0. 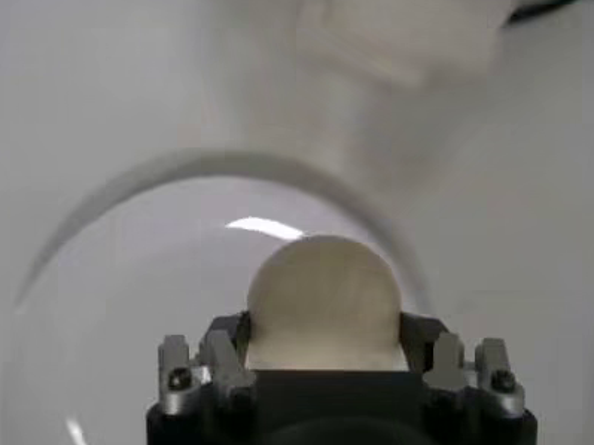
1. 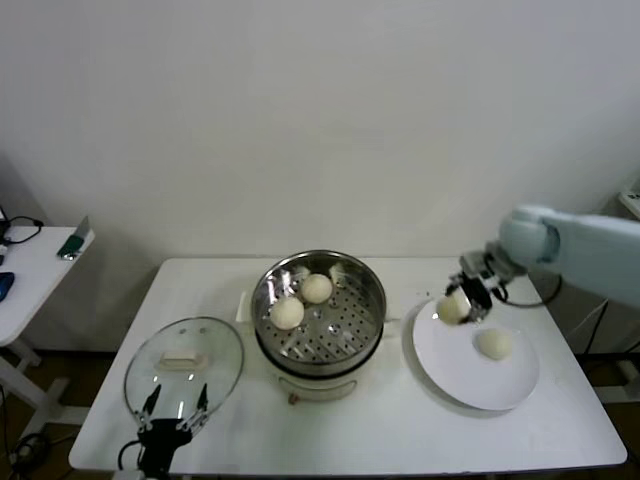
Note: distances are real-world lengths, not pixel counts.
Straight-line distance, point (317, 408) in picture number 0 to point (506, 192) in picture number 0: 0.341 m.
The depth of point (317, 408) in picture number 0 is 0.146 m.
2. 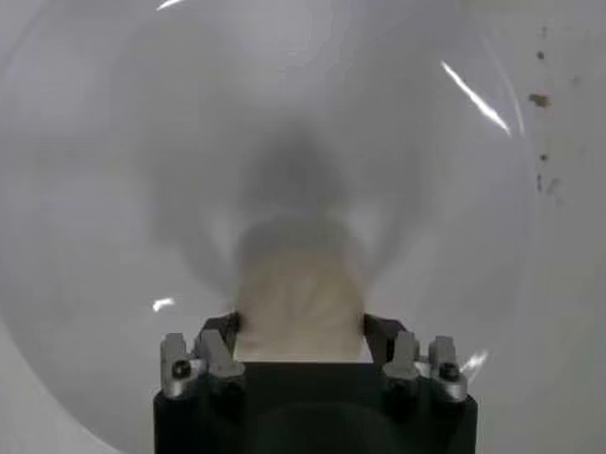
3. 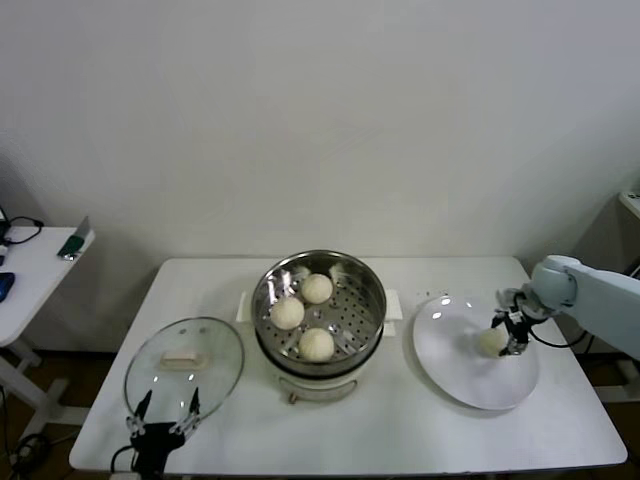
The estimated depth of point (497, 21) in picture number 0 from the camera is 0.209 m.
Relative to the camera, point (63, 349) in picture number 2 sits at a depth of 0.222 m.
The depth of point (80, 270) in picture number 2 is 0.226 m.
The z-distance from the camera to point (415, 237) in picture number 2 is 0.267 m.
